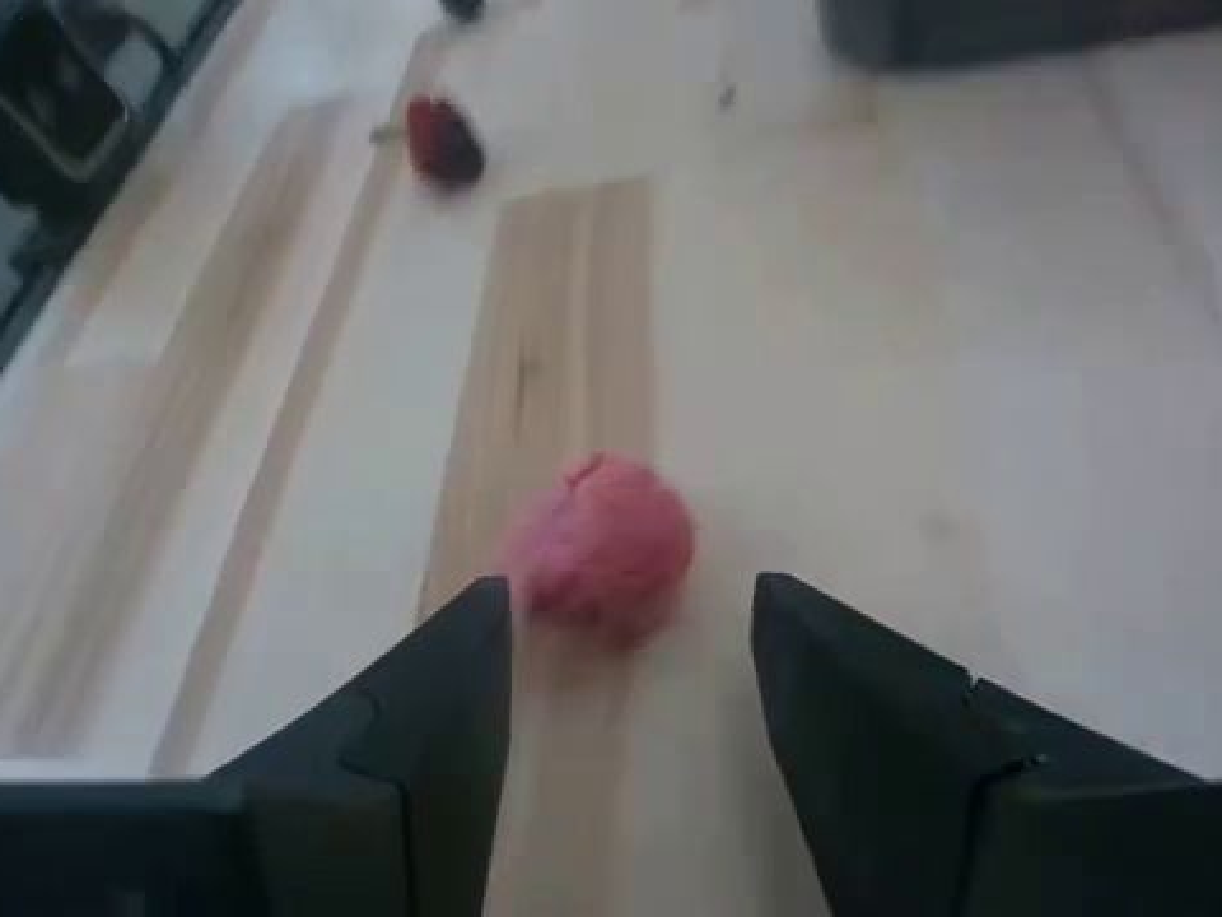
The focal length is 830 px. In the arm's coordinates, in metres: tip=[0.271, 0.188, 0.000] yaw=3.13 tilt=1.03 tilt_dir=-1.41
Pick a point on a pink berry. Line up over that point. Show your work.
Pink berry: pixel (602, 541)
Where the gripper would land: (658, 661)
Offset right in the image ≈ -0.004 m
Offset up in the image ≈ 0.010 m
Image right, in the arm's axes = (cos(yaw), sin(yaw)) = (cos(3.13), sin(3.13)) = (-1.000, 0.012)
Image up, in the arm's axes = (-sin(yaw), cos(yaw)) = (-0.012, -1.000)
Move = offset right × image right + offset up × image up = -0.004 × (-1.000, 0.012) + 0.010 × (-0.012, -1.000) = (0.004, -0.010) m
Goal = tip + move = (0.271, 0.188) + (0.004, -0.010) = (0.275, 0.178) m
Length of the move = √(0.004² + (-0.010)²) = 0.011 m
Lined up before the move (within 0.02 m)? 0.011 < 0.02, so yes
